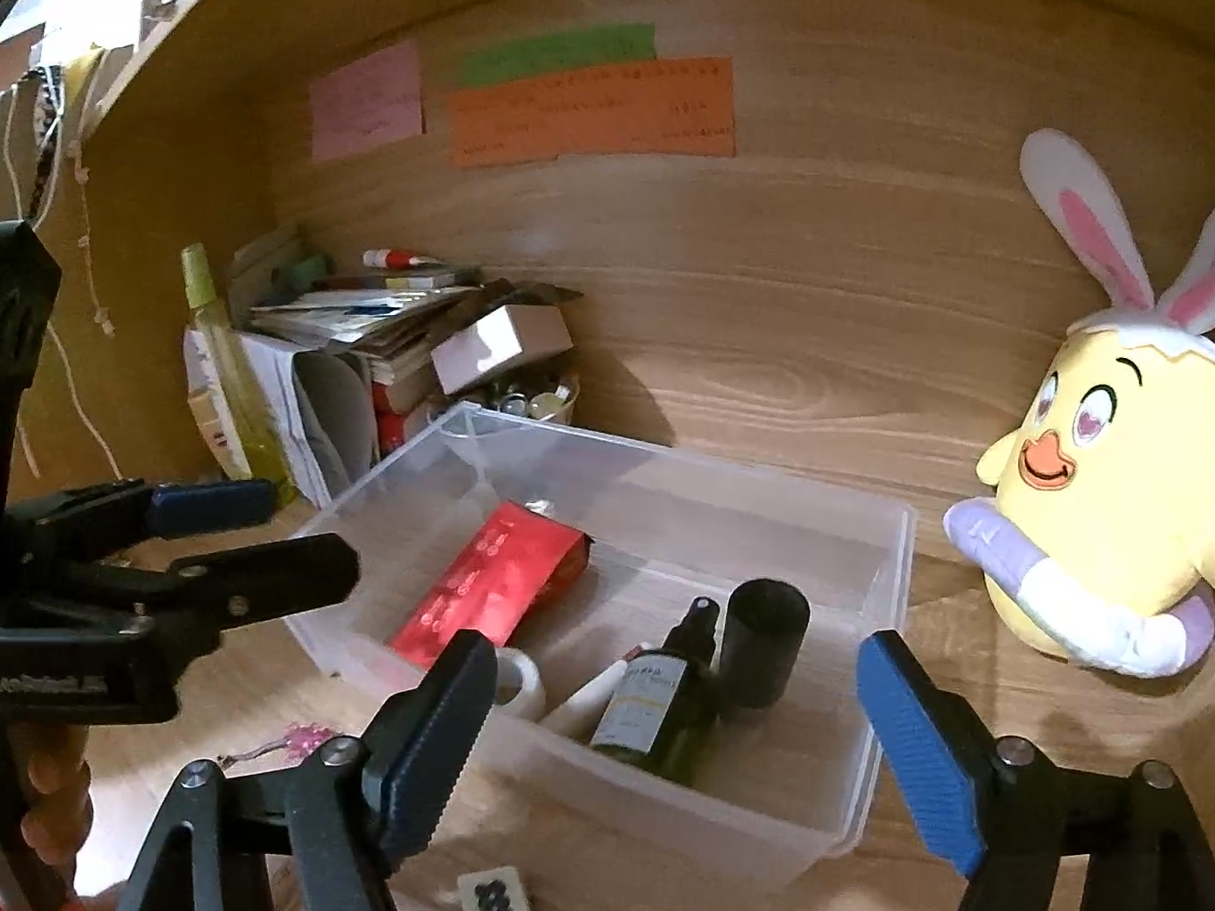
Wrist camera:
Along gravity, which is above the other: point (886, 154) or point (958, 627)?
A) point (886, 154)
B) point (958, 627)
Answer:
A
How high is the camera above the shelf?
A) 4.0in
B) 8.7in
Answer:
B
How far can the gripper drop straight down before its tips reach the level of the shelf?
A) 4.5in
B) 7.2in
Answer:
A
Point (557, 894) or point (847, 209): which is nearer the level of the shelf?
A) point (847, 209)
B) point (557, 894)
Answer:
B
